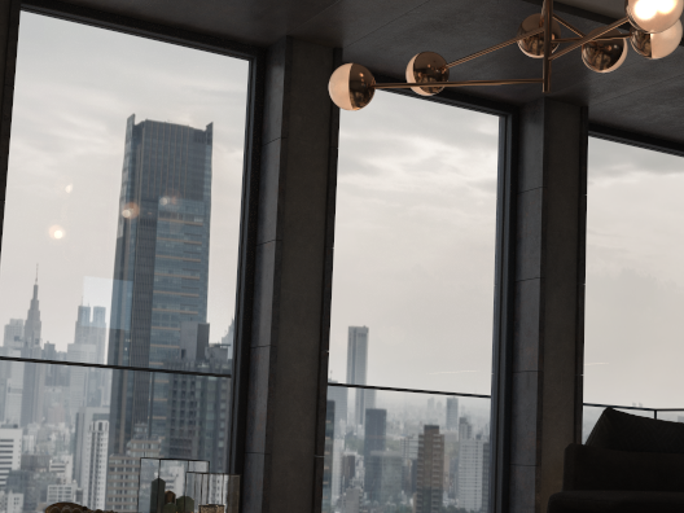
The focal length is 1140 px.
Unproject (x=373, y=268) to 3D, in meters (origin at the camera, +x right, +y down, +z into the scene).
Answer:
(0.20, 0.08, 7.14)

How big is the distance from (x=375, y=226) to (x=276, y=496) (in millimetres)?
1847

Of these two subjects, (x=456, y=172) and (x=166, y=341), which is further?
(x=456, y=172)

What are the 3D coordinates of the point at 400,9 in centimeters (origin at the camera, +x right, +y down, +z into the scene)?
(31, -132, 624)

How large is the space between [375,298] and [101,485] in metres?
2.06

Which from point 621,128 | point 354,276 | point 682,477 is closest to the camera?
point 682,477

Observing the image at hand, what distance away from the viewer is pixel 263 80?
6.85m

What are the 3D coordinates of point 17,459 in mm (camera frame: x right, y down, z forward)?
(-1696, 1059, 5876)

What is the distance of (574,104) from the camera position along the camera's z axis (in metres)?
7.76

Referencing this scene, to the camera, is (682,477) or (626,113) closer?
(682,477)

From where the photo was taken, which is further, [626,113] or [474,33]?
[626,113]

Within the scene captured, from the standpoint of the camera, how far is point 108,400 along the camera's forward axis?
20.2 ft

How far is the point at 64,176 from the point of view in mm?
6201

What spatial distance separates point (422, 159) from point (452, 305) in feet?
3.13

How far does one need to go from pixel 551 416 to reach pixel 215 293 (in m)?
2.36

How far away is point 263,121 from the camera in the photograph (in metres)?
6.80

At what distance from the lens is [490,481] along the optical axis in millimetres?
7387

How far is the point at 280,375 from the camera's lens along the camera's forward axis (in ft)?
21.1

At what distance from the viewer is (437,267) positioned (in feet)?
24.2

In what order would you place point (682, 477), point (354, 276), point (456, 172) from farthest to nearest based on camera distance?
point (456, 172) → point (354, 276) → point (682, 477)

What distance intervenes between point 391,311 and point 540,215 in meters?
1.19

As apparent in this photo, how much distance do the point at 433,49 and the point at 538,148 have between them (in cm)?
118

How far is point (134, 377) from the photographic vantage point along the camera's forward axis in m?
6.26
